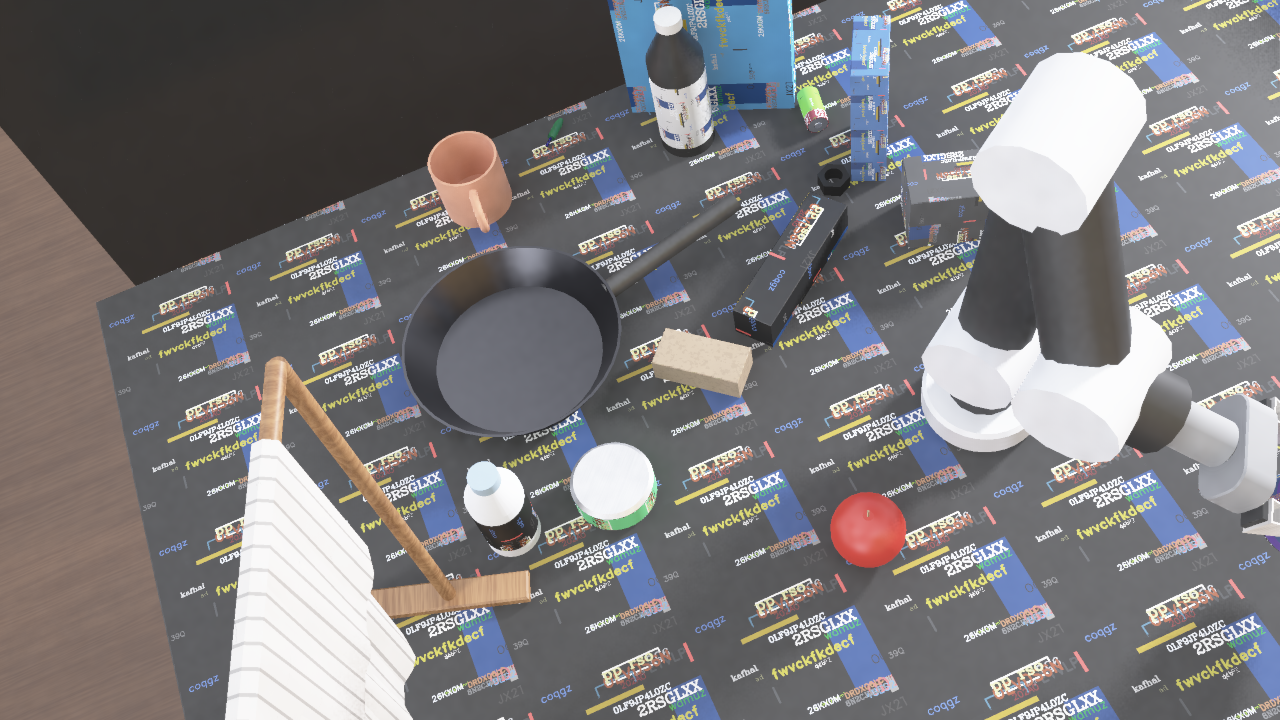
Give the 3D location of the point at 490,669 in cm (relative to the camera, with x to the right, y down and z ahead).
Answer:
(-14.4, 29.7, 125.2)

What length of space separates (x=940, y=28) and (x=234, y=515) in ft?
3.277

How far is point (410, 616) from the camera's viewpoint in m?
1.290

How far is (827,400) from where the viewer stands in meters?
1.348

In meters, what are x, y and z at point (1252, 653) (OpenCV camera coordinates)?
(0.544, 0.261, 1.157)

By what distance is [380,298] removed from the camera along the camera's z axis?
1.500 metres

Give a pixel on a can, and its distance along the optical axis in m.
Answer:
(613, 486), 1.294 m

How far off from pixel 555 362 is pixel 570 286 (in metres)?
0.093

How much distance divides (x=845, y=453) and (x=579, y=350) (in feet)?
1.019

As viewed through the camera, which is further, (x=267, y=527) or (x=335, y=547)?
(x=335, y=547)

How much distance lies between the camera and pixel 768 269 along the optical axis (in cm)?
138.9

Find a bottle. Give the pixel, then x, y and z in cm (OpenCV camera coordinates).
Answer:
(501, 509), at (-13.1, 14.1, 123.0)

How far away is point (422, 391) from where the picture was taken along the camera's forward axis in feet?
4.554

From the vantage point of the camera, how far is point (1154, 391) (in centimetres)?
102.5

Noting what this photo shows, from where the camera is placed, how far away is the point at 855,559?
121.5cm

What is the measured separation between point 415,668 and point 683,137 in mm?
665

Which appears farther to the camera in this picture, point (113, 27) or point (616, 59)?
point (616, 59)

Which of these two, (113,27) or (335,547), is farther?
(113,27)

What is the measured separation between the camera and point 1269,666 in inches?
45.24
